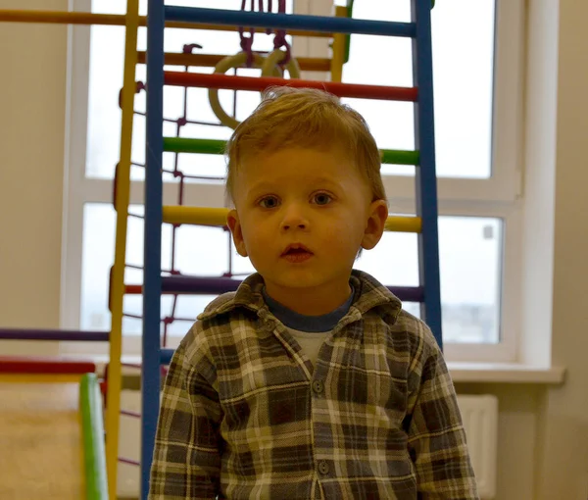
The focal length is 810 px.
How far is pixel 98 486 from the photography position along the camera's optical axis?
54.9 inches

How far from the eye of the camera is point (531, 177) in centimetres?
265

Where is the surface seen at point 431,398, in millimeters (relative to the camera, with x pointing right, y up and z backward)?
(174, -187, -1017)

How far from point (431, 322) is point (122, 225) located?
0.65 m

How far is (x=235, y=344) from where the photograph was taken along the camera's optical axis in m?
0.99

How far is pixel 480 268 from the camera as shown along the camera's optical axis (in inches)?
108

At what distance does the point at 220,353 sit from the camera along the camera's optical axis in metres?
0.99

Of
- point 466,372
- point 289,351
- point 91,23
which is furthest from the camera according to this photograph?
point 466,372

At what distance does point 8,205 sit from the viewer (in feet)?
7.85

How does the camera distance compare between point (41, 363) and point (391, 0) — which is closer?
point (41, 363)

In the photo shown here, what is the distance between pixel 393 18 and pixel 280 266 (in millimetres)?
2018

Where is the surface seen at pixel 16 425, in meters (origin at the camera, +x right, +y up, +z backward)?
(-0.58, -0.37, -1.69)

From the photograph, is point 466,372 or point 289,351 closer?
point 289,351

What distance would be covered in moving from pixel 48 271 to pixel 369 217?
1577 millimetres

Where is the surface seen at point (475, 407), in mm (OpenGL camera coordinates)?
(553, -478, -2451)

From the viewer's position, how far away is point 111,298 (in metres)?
1.67

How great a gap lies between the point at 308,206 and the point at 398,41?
1.92 metres

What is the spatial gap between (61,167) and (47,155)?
0.05 m

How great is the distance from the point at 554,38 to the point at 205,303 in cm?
137

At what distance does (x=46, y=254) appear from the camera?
2.40 metres

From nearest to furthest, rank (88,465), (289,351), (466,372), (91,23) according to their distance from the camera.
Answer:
(289,351)
(88,465)
(91,23)
(466,372)

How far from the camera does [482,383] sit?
2541mm

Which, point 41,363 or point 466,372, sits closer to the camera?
point 41,363
